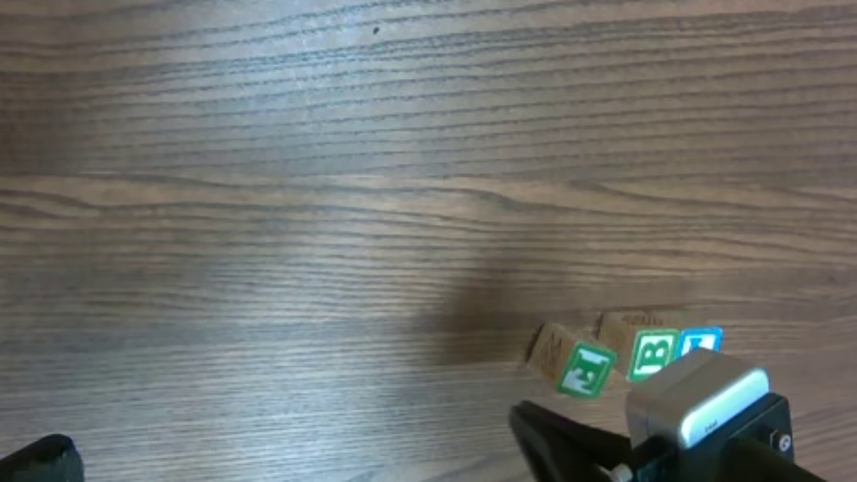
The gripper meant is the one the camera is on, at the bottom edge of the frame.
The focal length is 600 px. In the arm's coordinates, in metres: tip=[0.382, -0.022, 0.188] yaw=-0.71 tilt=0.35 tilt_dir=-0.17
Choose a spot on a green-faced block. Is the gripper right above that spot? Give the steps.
Green-faced block: at (591, 364)
Spot straight below the gripper: (258, 218)
Error right in the image ~ 0.168 m
Error up in the image ~ -0.084 m
Image right, in the arm's axes = (cos(yaw), sin(yaw)) = (cos(-0.71), sin(-0.71)) = (0.758, -0.652)
Image up, in the arm's axes = (-sin(yaw), cos(yaw)) = (0.652, 0.758)
Move = error right * image right + error up * image up = 0.168 * (0.758, -0.652) + (-0.084) * (0.652, 0.758) = (0.073, -0.173) m
Target = tip + move = (0.382, -0.022) + (0.073, -0.173) = (0.455, -0.195) m
Length of the move = sqrt(0.073**2 + (-0.173)**2) = 0.188 m
Lined up (within 0.02 m)? 0.188 >= 0.02, so no
